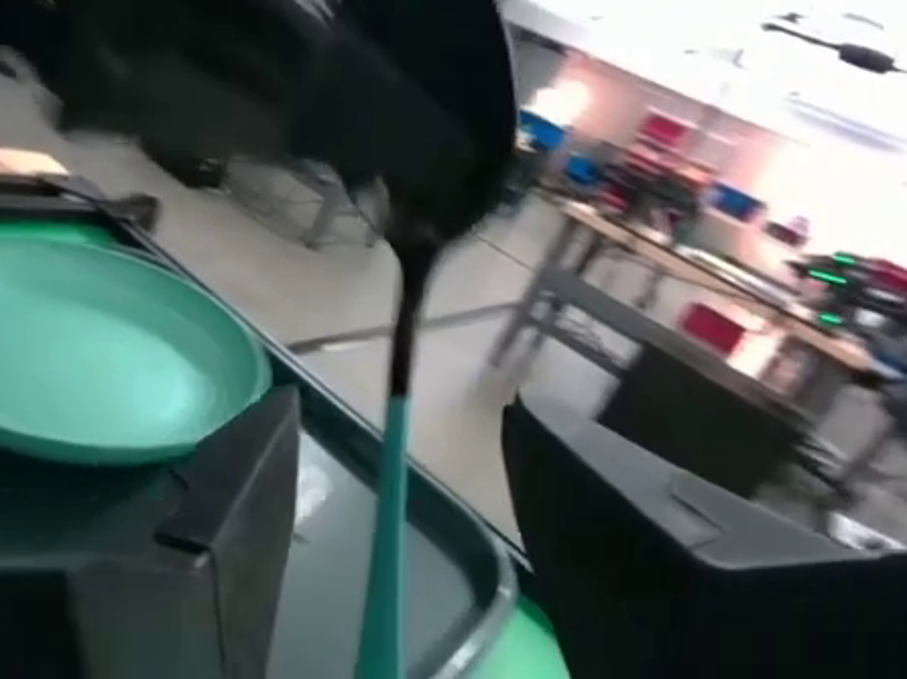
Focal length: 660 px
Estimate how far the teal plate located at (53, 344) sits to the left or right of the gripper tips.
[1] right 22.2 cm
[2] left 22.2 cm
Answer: [2]
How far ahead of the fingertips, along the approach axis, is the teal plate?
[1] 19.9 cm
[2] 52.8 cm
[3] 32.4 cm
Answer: [3]
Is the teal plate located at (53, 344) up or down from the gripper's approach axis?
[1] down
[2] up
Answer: [1]
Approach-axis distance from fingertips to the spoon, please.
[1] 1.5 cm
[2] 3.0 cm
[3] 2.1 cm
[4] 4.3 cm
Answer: [4]
